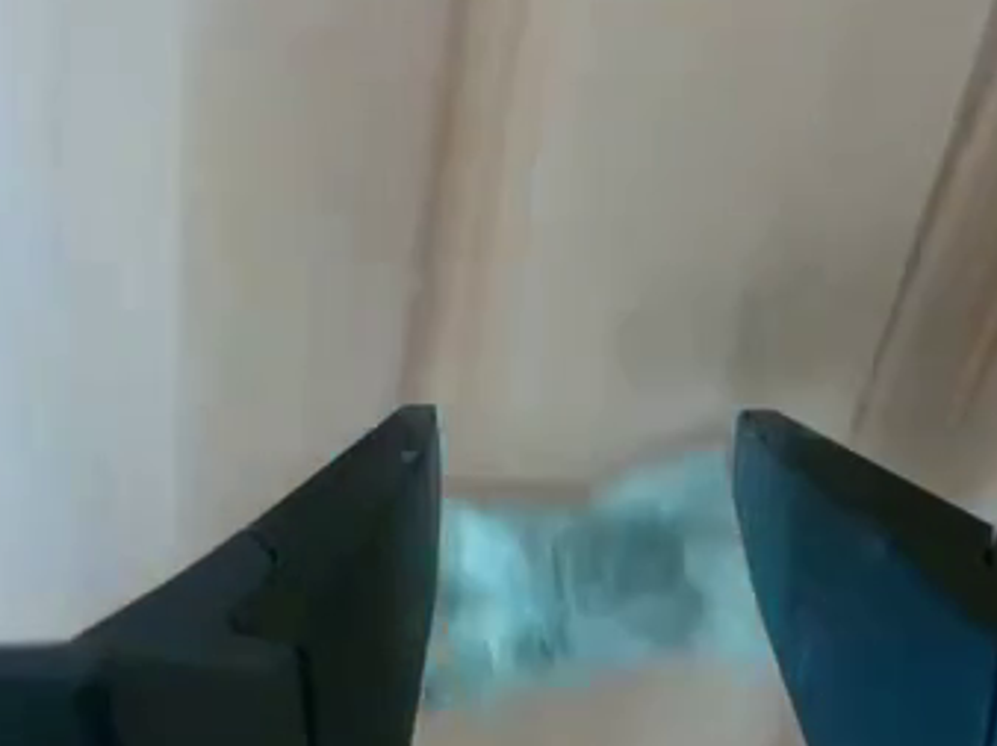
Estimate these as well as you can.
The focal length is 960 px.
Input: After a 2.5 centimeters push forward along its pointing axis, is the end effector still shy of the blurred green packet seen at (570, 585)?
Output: no
